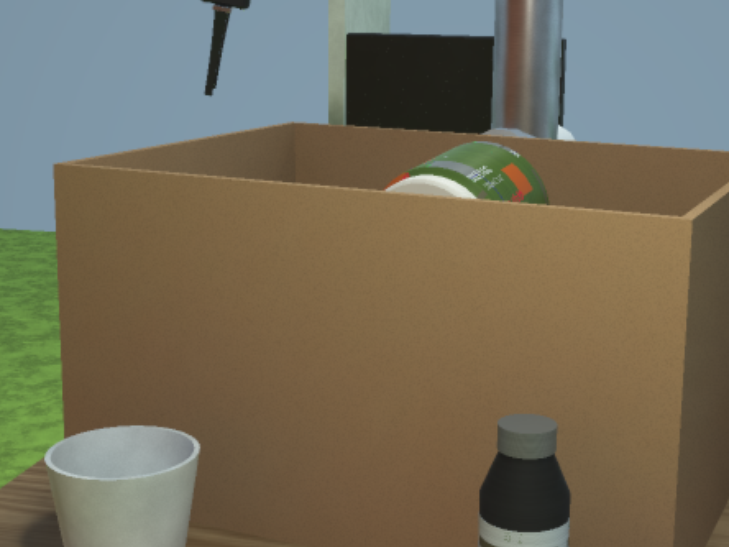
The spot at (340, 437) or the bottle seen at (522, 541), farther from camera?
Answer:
The spot at (340, 437) is more distant.
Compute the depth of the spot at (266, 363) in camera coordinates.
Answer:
Around 75.1 centimetres.
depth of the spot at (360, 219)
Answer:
About 70.4 centimetres.
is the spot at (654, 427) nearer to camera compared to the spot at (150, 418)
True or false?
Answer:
True.
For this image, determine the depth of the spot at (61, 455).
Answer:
Close to 71.2 centimetres.
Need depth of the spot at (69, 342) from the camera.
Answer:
Maybe 81.5 centimetres.
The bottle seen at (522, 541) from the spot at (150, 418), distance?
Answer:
It comes to 28.3 centimetres.
